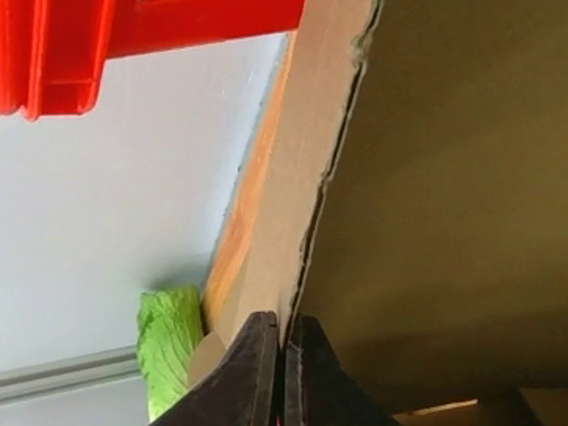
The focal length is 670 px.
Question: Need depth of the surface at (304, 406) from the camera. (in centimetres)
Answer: 9.2

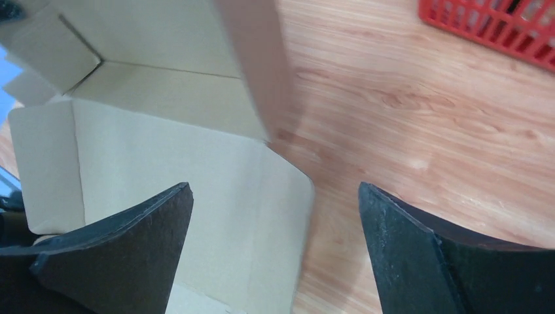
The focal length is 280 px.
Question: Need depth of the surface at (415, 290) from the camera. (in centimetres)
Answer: 8.6

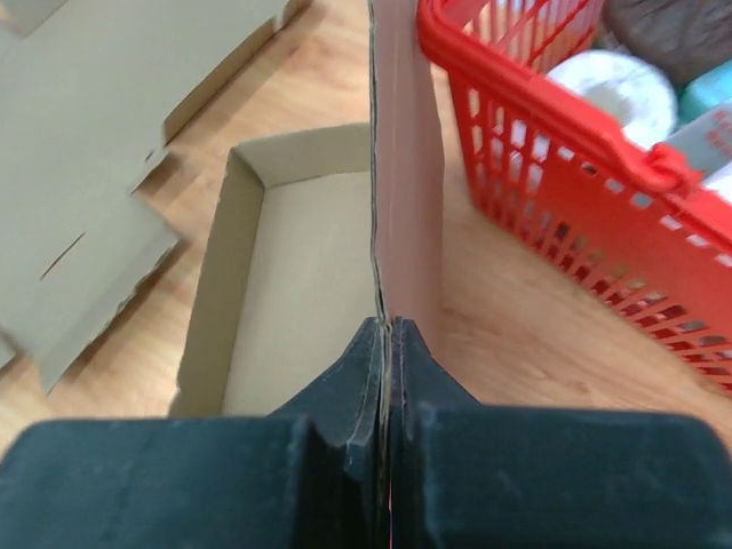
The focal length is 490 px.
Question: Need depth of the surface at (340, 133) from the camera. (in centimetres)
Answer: 44.3

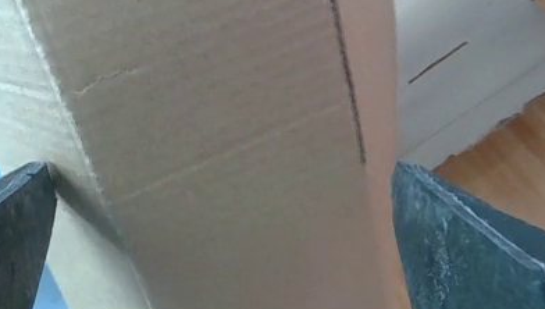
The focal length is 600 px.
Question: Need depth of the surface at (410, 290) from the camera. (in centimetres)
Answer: 13.7

